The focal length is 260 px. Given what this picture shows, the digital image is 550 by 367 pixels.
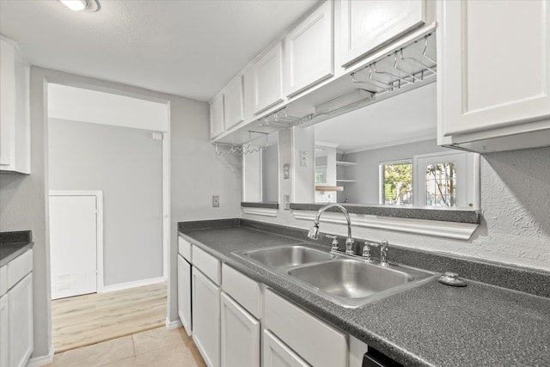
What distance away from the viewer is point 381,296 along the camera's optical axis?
86cm

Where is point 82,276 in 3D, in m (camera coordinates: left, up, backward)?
(2.28, -1.10, -3.13)

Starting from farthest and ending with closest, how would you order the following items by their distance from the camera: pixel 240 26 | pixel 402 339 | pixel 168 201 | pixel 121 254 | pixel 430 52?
1. pixel 121 254
2. pixel 168 201
3. pixel 240 26
4. pixel 430 52
5. pixel 402 339

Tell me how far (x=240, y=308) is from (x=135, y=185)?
2.77 metres

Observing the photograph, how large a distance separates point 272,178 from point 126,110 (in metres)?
1.79

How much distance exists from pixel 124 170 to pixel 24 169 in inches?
62.1

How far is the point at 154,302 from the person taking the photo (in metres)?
2.92

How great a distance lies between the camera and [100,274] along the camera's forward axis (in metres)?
3.21

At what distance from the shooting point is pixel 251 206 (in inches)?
102

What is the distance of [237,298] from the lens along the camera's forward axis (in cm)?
133

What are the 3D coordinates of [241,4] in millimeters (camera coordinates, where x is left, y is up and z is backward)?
(168, 907, -1343)

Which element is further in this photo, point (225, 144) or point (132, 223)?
point (132, 223)

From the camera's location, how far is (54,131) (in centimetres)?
304

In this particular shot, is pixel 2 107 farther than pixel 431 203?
No

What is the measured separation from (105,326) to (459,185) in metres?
4.92

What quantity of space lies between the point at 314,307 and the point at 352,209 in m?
0.79

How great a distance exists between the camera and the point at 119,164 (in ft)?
11.0

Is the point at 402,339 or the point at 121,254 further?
the point at 121,254

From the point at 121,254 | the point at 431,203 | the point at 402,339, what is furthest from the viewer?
the point at 431,203

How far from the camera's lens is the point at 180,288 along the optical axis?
2.33 meters

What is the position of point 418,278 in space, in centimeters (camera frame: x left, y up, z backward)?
(-59, -39, -108)

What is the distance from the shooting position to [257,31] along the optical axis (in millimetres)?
1549

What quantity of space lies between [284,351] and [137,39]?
6.05 feet
